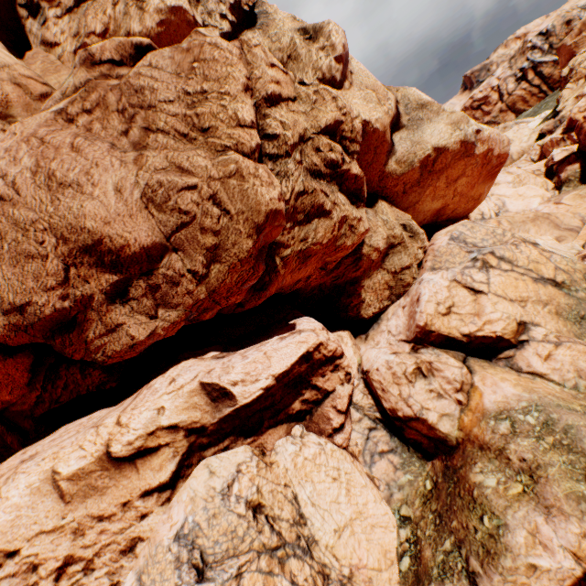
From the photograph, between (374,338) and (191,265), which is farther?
(374,338)

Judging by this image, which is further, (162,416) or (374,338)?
(374,338)

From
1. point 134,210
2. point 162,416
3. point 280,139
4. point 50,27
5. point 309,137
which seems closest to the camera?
point 134,210

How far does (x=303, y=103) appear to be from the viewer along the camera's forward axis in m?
10.1

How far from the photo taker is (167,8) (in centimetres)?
1130

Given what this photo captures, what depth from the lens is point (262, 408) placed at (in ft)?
34.3

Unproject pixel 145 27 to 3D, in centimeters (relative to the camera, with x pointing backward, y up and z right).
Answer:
(-1140, 1031, -575)

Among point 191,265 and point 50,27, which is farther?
point 50,27

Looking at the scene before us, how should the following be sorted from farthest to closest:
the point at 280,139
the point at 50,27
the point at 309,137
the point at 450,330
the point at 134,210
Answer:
the point at 50,27 > the point at 450,330 > the point at 309,137 > the point at 280,139 > the point at 134,210

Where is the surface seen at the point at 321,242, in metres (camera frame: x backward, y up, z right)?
(-10.90, 1.89, 1.07)

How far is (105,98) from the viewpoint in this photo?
28.3 ft

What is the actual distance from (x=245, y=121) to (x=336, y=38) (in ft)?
21.3

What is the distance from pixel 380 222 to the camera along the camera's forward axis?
13.9m

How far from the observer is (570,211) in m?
16.6

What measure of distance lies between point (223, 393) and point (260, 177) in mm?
6381

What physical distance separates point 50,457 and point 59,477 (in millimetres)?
716

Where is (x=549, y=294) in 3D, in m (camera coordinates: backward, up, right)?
(-11.40, -0.05, 9.99)

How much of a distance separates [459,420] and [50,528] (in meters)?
12.4

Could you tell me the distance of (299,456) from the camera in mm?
10805

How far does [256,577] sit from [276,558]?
0.76 metres

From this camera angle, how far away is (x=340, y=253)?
38.4 ft

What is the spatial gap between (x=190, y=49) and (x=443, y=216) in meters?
13.8

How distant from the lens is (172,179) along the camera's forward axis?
7.73m
